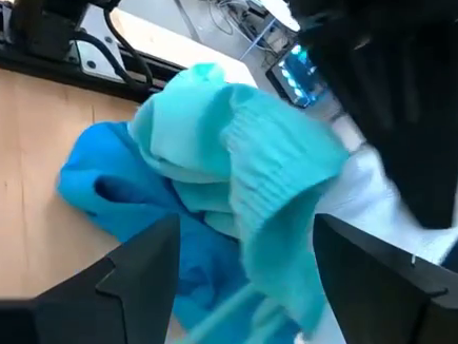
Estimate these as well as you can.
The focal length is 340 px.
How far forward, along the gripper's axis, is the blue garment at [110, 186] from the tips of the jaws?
6 in
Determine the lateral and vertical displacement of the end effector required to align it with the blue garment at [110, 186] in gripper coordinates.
left by 4 in, down by 2 in
